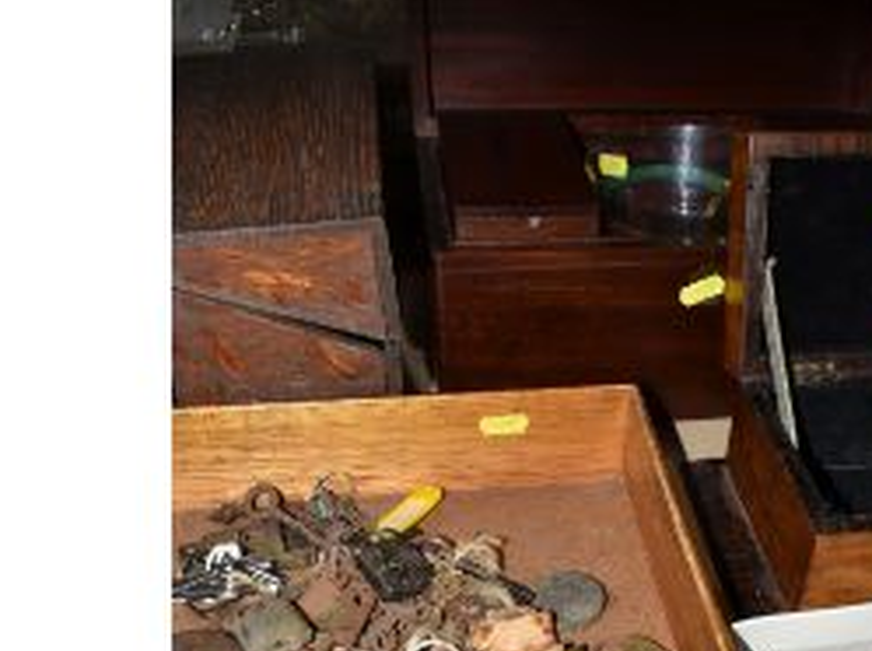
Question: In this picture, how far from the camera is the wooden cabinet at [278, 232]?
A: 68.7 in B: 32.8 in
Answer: B

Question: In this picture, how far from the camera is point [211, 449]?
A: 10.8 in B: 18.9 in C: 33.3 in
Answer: C

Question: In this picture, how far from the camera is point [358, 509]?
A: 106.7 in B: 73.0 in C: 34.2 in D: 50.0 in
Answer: C

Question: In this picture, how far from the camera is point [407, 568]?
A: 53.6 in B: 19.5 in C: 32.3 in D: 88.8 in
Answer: C

